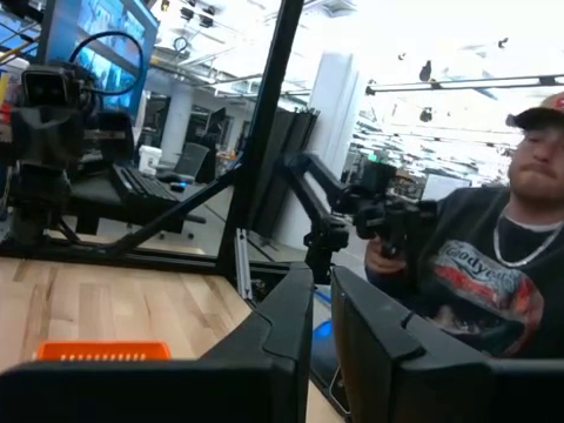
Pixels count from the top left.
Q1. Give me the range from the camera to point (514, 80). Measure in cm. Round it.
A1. 368 centimetres.

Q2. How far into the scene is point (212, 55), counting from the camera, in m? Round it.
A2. 4.14 metres.

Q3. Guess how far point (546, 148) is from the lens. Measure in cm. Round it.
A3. 58 centimetres.

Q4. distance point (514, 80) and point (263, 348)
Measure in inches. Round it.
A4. 176 inches.

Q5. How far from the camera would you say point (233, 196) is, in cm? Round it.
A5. 69 centimetres.

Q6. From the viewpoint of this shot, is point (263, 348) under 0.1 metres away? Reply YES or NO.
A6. YES.

